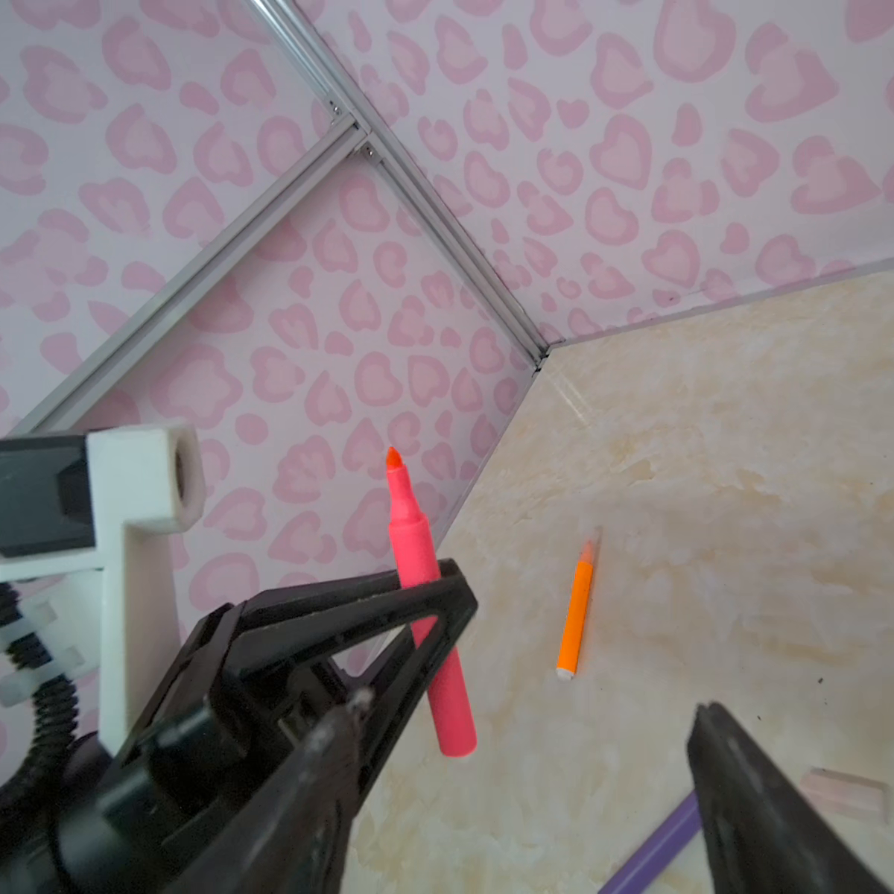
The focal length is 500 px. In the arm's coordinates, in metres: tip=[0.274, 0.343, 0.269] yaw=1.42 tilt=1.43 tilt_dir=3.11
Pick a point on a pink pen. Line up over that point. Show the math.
Pink pen: pixel (413, 541)
Spot straight below the gripper: below the picture
Offset right in the picture ≈ -0.053 m
Offset up in the picture ≈ 0.082 m
Picture right, in the arm's axes = (cos(yaw), sin(yaw)) = (cos(1.42), sin(1.42)) = (0.150, 0.989)
Picture up, in the arm's axes = (-sin(yaw), cos(yaw)) = (-0.989, 0.150)
Move = offset right × picture right + offset up × picture up = -0.053 × (0.150, 0.989) + 0.082 × (-0.989, 0.150) = (-0.089, -0.040) m
Goal = tip + move = (0.274, 0.343) + (-0.089, -0.040) = (0.185, 0.303) m
Length of the move = √((-0.089)² + (-0.040)²) = 0.098 m
Lined up before moving (within 0.02 m)? 0.098 ≥ 0.02, so no
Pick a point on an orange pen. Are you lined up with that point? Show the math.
Orange pen: pixel (566, 668)
Spot straight below the gripper: below the picture
Offset right in the picture ≈ -0.141 m
Offset up in the picture ≈ 0.177 m
Picture right, in the arm's axes = (cos(yaw), sin(yaw)) = (cos(1.42), sin(1.42)) = (0.150, 0.989)
Picture up, in the arm's axes = (-sin(yaw), cos(yaw)) = (-0.989, 0.150)
Move = offset right × picture right + offset up × picture up = -0.141 × (0.150, 0.989) + 0.177 × (-0.989, 0.150) = (-0.196, -0.113) m
Goal = tip + move = (0.274, 0.343) + (-0.196, -0.113) = (0.078, 0.230) m
Length of the move = √((-0.196)² + (-0.113)²) = 0.226 m
Lined up (within 0.02 m)? 0.226 ≥ 0.02, so no
